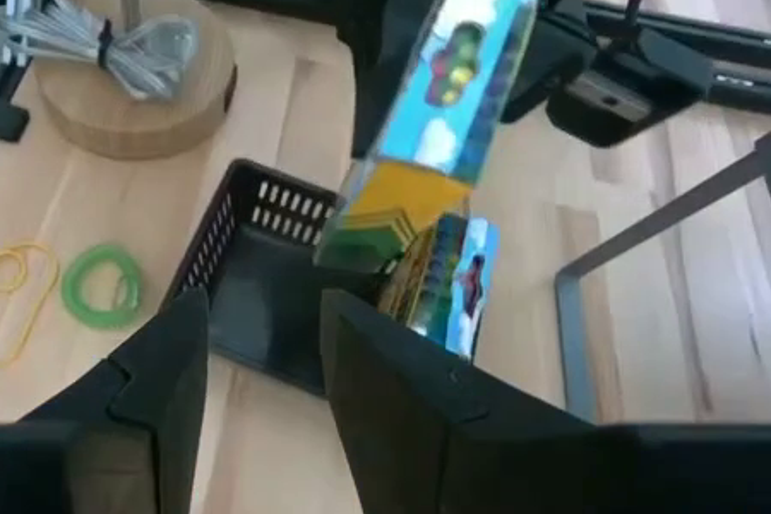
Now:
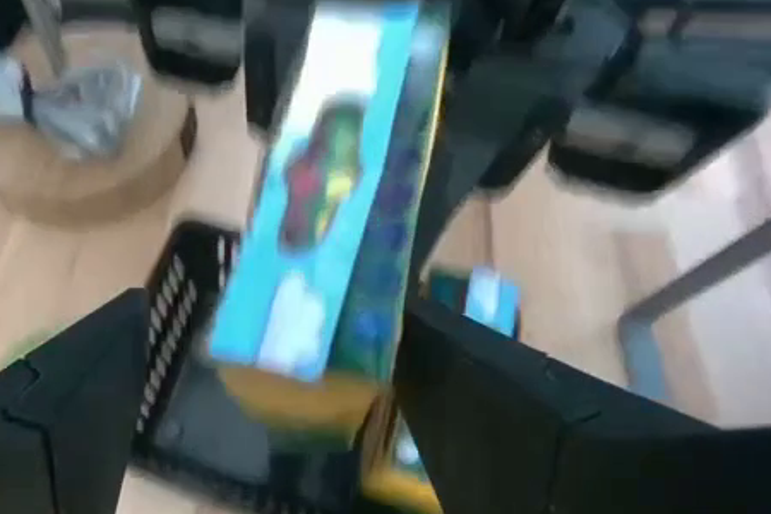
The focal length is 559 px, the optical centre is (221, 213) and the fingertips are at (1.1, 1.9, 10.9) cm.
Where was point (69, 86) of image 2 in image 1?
[140, 35]
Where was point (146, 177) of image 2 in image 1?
[194, 123]
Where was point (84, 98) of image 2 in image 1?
[152, 47]
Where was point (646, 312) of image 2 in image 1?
[577, 269]
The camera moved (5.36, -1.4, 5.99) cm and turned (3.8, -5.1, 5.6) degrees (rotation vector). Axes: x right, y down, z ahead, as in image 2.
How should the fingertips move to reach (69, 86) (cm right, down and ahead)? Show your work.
Match in image 1: (140, 35)
Lens distortion: small
Without the rotation = (140, 35) rotated by (-3.8, 5.1, -5.6) degrees = (177, 83)
Shift in x = 177 - 69 = 108 px
Pixels from centre = 177 - 221 = -44 px
Depth = (focal length * move right - pixels from centre * move ahead) / shift = (559 * 5.36 - (-44) * 5.99) / 108 = (2996.24 - (-263.56)) / 108 = 3259.8 / 108 = 30.2 cm
Right of the camera = (x - centre x) * depth / focal length = (69 - 221) * 30.2 / 559 = -8.2 cm
Down from the camera = (y - centre y) * depth / focal length = (86 - 213) * 30.2 / 559 = -6.9 cm
From the fingertips = (right, down, depth) - fingertips = (-8.2, -6.9, 30.2) - (1.1, 1.9, 10.9) = (-9.3, -8.8, 19.3) cm
Between the fingers? no
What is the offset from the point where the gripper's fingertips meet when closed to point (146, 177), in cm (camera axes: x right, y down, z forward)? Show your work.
Match in image 1: (194, 123)
Lens distortion: small
Without the rotation = (194, 123) rotated by (-3.8, 5.1, -5.6) degrees = (237, 161)
Shift in x = 237 - 146 = 91 px
Pixels from centre = 237 - 221 = 16 px
Depth = (focal length * move right - pixels from centre * move ahead) / shift = (559 * 5.36 - 16 * 5.99) / 91 = (2996.24 - 95.84) / 91 = 2900.4 / 91 = 31.9 cm
Right of the camera = (x - centre x) * depth / focal length = (146 - 221) * 31.9 / 559 = -4.3 cm
Down from the camera = (y - centre y) * depth / focal length = (177 - 213) * 31.9 / 559 = -2.1 cm
From the fingertips = (right, down, depth) - fingertips = (-4.3, -2.1, 31.9) - (1.1, 1.9, 10.9) = (-5.4, -4.0, 21.0) cm
Between the fingers? no
